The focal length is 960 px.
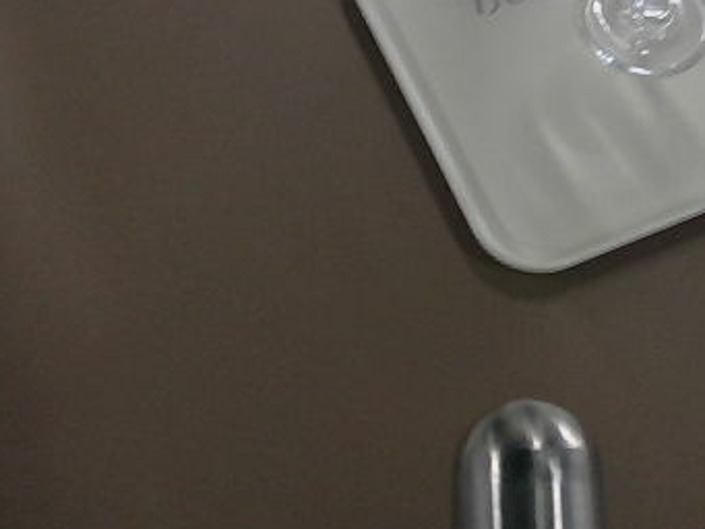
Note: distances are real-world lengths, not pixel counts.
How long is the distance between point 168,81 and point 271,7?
0.067m

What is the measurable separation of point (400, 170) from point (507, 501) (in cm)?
33.1

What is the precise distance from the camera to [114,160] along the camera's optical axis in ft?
1.574

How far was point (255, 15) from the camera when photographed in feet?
1.658

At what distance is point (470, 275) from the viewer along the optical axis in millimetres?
444

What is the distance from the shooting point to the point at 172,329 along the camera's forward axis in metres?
0.446

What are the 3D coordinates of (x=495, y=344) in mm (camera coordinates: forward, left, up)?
(432, -64, -36)

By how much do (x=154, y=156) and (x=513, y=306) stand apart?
18.9 cm

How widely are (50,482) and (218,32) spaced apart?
23.1 cm

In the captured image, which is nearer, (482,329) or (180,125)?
(482,329)

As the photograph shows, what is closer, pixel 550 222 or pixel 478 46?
pixel 550 222

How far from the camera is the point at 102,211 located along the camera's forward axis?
0.471 metres

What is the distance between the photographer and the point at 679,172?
45.2 cm

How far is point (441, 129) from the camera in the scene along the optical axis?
0.471 metres

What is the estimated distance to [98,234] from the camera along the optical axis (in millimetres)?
466

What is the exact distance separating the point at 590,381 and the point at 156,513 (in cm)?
19.2

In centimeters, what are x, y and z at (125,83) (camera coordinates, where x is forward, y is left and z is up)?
(49.6, 11.4, 9.1)

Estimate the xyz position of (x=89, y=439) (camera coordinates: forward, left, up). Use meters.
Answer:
(0.432, 0.110, -0.074)

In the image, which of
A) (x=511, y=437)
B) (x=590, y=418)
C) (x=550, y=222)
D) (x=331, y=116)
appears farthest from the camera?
(x=331, y=116)

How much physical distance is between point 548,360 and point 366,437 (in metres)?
0.087

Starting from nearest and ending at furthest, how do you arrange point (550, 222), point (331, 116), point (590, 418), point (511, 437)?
point (511, 437) < point (590, 418) < point (550, 222) < point (331, 116)

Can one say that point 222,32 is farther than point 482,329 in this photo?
Yes

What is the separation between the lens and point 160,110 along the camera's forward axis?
0.488 metres
